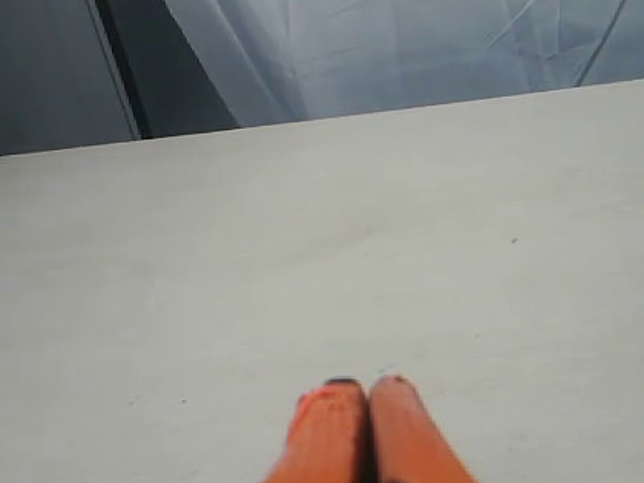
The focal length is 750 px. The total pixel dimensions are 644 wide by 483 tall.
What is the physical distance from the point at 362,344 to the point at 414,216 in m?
0.138

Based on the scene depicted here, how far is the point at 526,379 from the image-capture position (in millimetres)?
376

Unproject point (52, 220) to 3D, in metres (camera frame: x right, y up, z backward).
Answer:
(-0.213, 0.017, -0.614)

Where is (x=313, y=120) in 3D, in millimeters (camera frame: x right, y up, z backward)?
(-8, 119, -737)

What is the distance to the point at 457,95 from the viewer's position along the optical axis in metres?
0.807

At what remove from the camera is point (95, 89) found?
3.377ft

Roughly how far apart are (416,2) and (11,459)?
0.558 metres

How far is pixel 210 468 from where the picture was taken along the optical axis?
0.368 metres

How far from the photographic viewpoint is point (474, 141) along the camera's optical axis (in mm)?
612

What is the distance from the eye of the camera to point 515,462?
1.102 feet

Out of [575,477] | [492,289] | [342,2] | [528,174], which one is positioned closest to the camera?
[575,477]

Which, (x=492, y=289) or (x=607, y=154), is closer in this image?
(x=492, y=289)

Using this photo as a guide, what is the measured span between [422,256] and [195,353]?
0.155 meters

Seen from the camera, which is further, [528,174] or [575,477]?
[528,174]

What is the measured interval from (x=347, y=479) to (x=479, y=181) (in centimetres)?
48.6

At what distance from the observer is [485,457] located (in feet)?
1.120

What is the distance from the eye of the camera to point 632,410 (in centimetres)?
34.8

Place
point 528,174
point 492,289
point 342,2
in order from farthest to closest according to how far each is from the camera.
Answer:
point 342,2 > point 528,174 > point 492,289

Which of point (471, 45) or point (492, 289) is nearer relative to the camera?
point (492, 289)

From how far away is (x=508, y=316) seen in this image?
41.7 cm

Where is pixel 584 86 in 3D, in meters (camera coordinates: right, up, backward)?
(0.258, 0.152, -0.729)

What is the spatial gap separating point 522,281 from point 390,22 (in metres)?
0.408

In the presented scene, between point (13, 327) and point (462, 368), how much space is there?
0.947 ft
